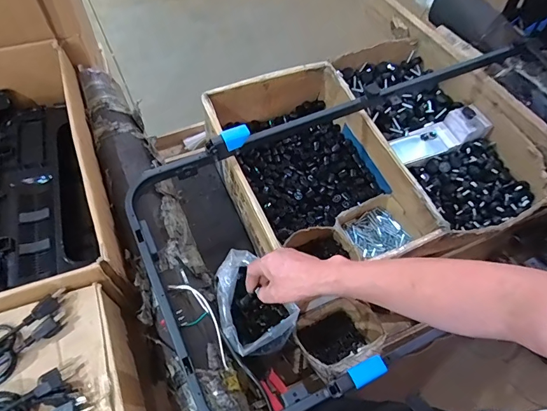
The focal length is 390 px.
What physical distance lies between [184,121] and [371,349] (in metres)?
1.536

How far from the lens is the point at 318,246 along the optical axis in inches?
35.33

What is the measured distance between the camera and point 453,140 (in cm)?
104.5

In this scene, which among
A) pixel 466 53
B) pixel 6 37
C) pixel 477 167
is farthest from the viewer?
pixel 466 53

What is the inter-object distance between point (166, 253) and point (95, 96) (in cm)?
44.4

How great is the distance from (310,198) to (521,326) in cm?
57.7

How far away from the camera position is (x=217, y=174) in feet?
3.316

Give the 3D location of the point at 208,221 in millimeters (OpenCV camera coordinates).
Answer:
(-161, 39, 945)

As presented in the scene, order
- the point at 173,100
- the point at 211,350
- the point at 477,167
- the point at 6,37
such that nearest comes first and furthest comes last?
the point at 211,350 < the point at 6,37 < the point at 477,167 < the point at 173,100

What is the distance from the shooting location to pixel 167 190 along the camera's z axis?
2.525 ft

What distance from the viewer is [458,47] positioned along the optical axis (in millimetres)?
1181

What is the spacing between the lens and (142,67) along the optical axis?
2.022 meters

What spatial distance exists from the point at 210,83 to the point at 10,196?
1.296m

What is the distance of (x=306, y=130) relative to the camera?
1.049 meters

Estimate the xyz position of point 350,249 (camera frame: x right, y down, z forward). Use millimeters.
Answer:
(166, 96, 843)

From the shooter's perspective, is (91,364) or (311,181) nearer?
(91,364)

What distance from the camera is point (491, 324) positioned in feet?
1.433

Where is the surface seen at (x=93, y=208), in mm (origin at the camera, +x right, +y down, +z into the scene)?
(-305, 5, 647)

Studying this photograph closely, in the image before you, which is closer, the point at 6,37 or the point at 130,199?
the point at 130,199

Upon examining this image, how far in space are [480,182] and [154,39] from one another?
194.6 centimetres

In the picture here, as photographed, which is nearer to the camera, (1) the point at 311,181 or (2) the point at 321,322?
(2) the point at 321,322

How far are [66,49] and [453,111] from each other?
3.129ft

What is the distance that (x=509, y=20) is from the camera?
3.834 ft
